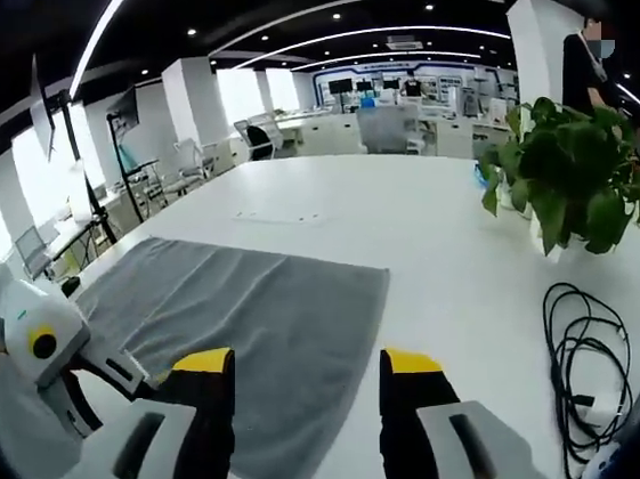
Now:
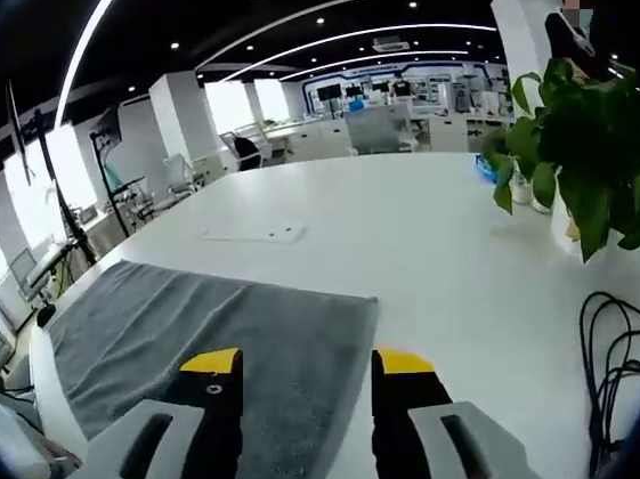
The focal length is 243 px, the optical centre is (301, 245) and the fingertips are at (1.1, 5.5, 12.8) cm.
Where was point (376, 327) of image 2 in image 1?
[388, 292]
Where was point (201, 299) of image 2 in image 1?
[246, 266]
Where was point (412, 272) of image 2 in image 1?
[415, 254]
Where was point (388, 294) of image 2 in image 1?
[397, 270]
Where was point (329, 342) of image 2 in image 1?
[354, 301]
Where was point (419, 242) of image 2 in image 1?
[421, 233]
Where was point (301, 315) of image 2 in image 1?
[333, 280]
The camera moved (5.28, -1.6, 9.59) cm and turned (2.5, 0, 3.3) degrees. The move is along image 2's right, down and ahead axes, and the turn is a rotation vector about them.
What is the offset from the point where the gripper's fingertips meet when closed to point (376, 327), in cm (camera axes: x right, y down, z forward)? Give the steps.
Match in image 1: (388, 292)
Lens distortion: too large to triangulate
Estimated depth ≈ 23.0 cm
Right of the camera ≈ 7.8 cm
Down from the camera ≈ 8.4 cm
Offset = (right, down, depth) - fingertips = (7.8, 8.4, 23.0) - (1.1, 5.5, 12.8) = (6.7, 2.9, 10.2) cm
Between the fingers? no
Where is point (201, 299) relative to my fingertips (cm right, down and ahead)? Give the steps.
Match in image 1: (246, 266)
Lens distortion: too large to triangulate
Estimated depth ≈ 33.4 cm
Right of the camera ≈ -14.9 cm
Down from the camera ≈ 8.1 cm
Offset = (right, down, depth) - fingertips = (-14.9, 8.1, 33.4) - (1.1, 5.5, 12.8) = (-16.0, 2.6, 20.6) cm
Between the fingers? no
